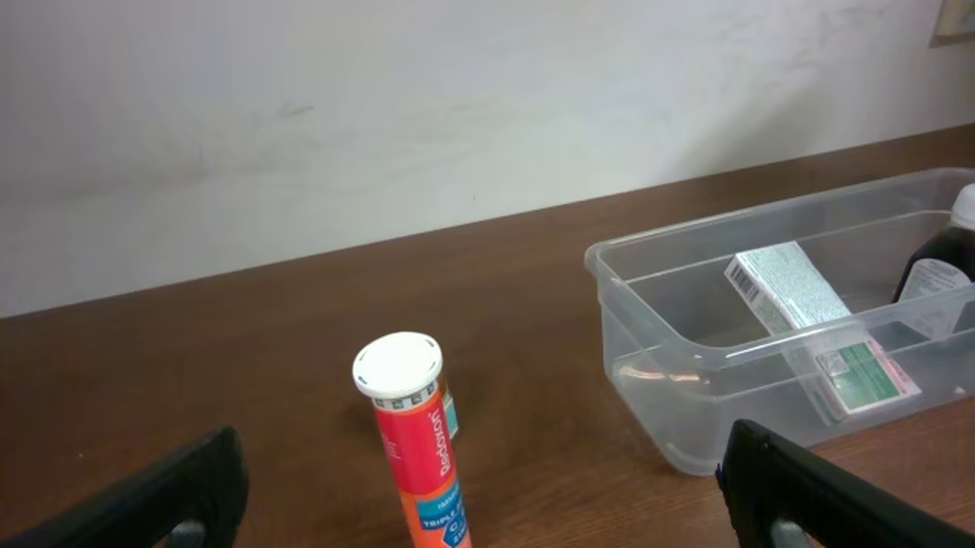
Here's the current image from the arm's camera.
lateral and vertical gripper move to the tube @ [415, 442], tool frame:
left 2.7 cm and down 6.8 cm
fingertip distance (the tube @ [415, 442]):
10.2 cm
